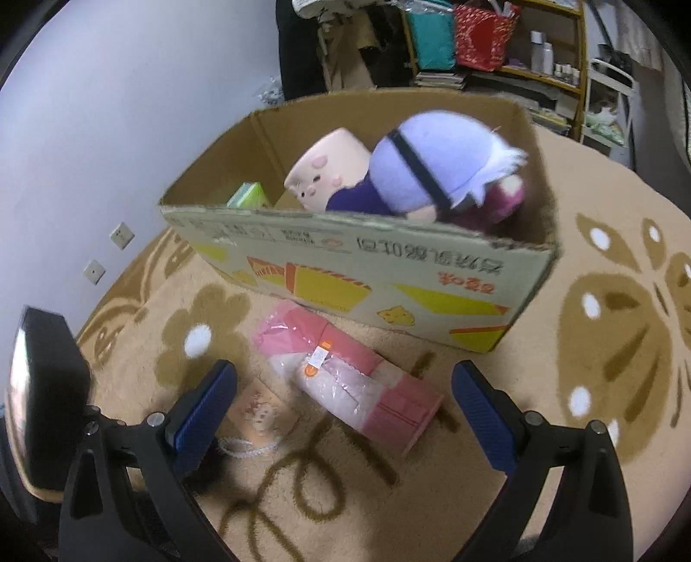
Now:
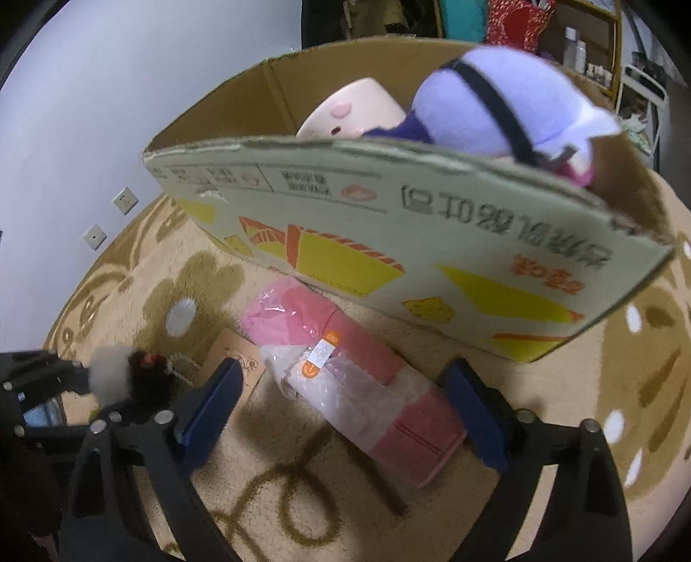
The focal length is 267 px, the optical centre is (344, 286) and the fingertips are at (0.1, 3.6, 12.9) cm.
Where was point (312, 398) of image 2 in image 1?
[313, 392]
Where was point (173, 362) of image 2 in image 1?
[194, 378]
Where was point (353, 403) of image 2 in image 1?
[346, 392]
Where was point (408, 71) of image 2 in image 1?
[373, 119]
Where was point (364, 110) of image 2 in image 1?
[338, 160]
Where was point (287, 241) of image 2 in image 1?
[286, 274]
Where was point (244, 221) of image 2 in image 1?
[251, 260]
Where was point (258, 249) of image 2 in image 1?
[261, 280]
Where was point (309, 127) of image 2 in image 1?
[295, 175]
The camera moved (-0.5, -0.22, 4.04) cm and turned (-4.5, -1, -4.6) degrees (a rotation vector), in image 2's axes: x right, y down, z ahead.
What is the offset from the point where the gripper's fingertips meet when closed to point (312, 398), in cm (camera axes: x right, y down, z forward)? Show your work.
Same point in image 1: (313, 392)
Lens distortion: small
Corrected for the turn = (313, 392) rotated by (4.5, 1, 4.6) degrees = (311, 366)
Disparity in y = 366 - 398 = -32 px
Pixels from centre = 366 - 286 = 80 px
Depth = (focal length * move down - pixels from centre * move ahead) / disparity = (267 * (-0.22) - 80 * 4.04) / (-32) = (-58.74 - 323.2) / (-32) = -381.94 / (-32) = 11.9 cm
Right of the camera: about -1.5 cm
Down from the camera: about 5.3 cm
Offset = (right, down, depth) - fingertips = (-1.5, 5.3, 11.9) - (0.1, 3.6, 12.9) = (-1.6, 1.7, -1.0) cm
Would the fingertips close on that exact spot? maybe
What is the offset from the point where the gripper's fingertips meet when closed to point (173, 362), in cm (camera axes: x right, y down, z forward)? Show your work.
Same point in image 1: (194, 378)
Lens distortion: too large to triangulate
Depth by eye: about 16.0 cm
Right of the camera: about -12.5 cm
Down from the camera: about 5.5 cm
Offset = (right, down, depth) - fingertips = (-12.5, 5.5, 16.0) - (0.1, 3.6, 12.9) = (-12.6, 1.9, 3.1) cm
Would the fingertips close on that exact spot? no
